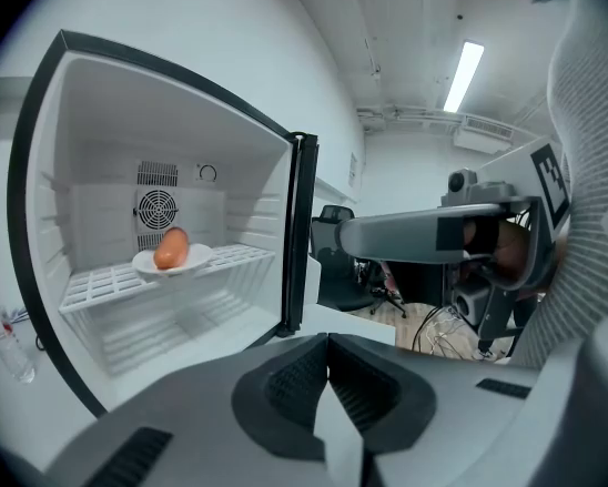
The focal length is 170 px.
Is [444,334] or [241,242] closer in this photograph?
[241,242]

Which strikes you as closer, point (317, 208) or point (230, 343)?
point (230, 343)

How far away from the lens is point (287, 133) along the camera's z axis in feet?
1.02

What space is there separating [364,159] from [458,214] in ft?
11.88

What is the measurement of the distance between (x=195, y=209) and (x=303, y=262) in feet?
0.96

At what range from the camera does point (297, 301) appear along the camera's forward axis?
15.53 inches

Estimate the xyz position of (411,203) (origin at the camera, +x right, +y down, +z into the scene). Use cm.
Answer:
(201.1, -78.4, 276.0)

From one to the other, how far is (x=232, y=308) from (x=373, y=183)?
132.23 inches

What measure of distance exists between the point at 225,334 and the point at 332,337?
321mm

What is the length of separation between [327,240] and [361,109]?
94.59 inches

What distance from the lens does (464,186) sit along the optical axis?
0.10 meters

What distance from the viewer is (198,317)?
1.155ft

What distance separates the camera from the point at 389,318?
1731 mm

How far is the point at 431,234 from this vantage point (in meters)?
0.07

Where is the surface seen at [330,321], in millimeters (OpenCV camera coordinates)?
(78, 243, 487)

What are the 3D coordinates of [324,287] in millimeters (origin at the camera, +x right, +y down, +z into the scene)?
(165, 366, 1338)

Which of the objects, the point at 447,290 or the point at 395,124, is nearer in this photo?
the point at 447,290

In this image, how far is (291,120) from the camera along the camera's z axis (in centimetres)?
109.6

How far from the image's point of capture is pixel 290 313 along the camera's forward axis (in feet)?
1.30

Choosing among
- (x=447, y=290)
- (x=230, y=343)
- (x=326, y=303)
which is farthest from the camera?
(x=326, y=303)

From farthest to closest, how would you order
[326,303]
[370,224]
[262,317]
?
[326,303] > [262,317] > [370,224]

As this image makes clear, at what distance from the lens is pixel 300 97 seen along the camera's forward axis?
1108mm

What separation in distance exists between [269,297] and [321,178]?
154.0 centimetres
